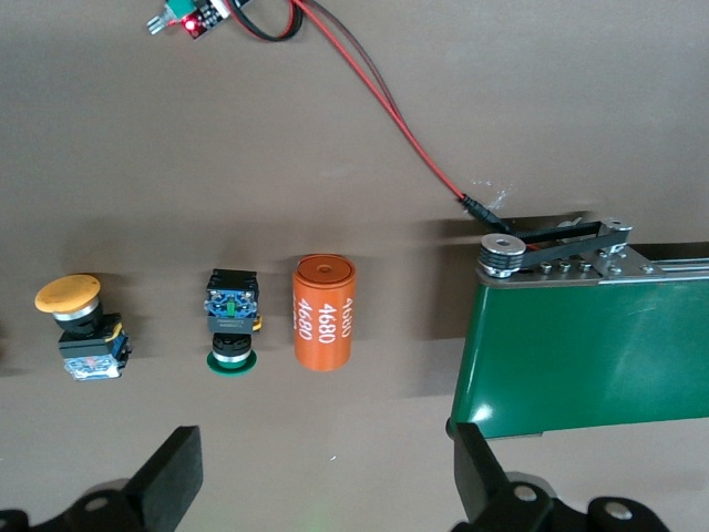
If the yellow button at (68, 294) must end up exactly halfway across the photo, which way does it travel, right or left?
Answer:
Right.
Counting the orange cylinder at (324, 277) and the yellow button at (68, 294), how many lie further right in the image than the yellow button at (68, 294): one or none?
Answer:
One.
